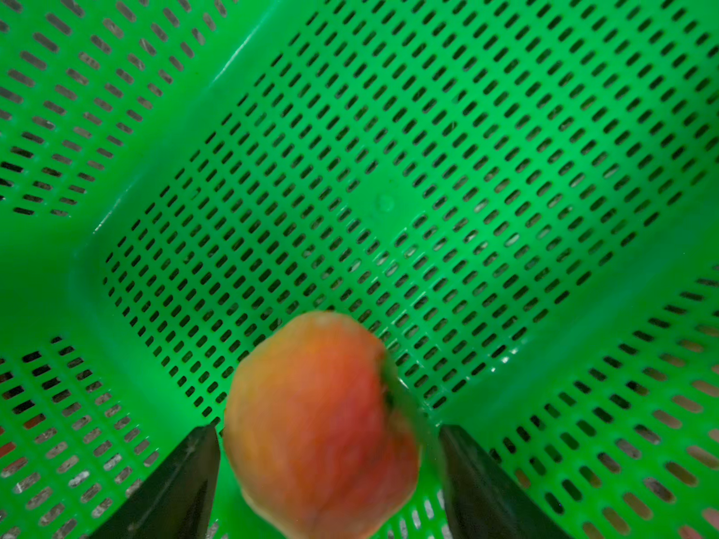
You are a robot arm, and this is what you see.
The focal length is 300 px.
- L/R offset from the gripper to the glossy green perforated basket at [481, 174]: right 6.8 cm
- viewer distance to the glossy green perforated basket at [481, 174]: 13.4 cm
- Cam view up-or-down from the tool axis for the glossy green perforated basket at [481, 174]: up
